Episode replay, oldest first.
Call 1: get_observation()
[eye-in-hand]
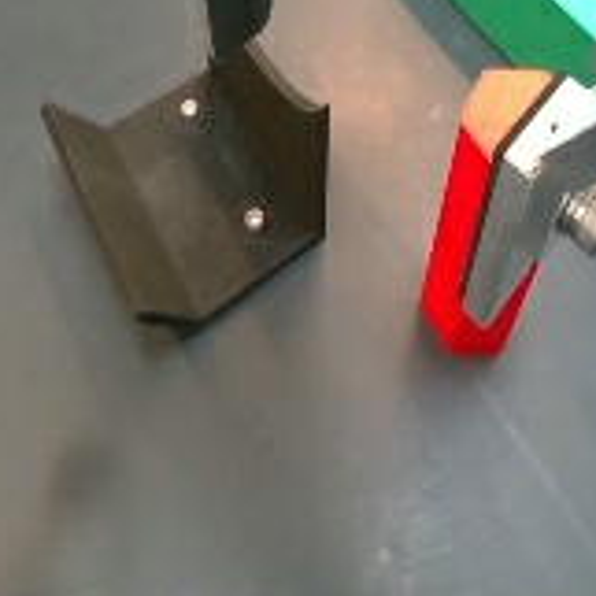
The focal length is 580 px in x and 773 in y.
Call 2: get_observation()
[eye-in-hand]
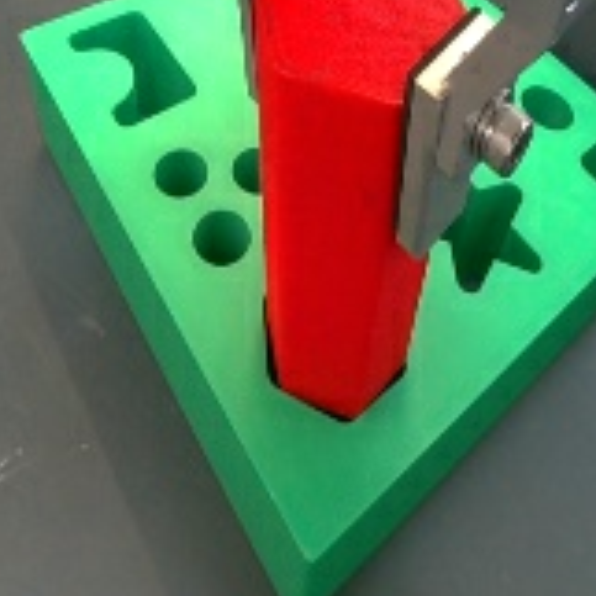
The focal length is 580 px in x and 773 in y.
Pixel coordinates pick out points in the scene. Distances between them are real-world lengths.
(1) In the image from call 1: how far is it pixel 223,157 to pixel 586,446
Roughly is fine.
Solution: About 22 cm
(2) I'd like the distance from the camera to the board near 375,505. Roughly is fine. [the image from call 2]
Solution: About 18 cm
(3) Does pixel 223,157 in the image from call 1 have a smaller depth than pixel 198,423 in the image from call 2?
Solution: No
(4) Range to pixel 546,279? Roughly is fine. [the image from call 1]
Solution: About 30 cm
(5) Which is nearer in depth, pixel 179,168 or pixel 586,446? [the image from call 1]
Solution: Pixel 586,446
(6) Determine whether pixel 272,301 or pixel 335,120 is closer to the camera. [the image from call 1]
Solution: Pixel 272,301
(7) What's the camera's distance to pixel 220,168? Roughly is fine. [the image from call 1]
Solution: About 33 cm
